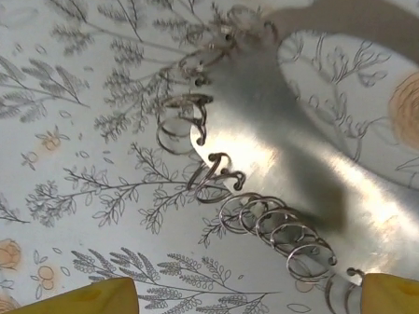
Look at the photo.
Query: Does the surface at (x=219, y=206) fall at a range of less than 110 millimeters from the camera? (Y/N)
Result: N
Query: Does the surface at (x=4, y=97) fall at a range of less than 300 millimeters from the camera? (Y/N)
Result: Y
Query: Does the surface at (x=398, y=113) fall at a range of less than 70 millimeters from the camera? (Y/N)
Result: N
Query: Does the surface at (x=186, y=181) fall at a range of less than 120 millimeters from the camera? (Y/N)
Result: N
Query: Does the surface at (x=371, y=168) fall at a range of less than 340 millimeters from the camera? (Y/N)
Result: Y
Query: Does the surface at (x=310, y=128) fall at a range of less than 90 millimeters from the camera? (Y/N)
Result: N
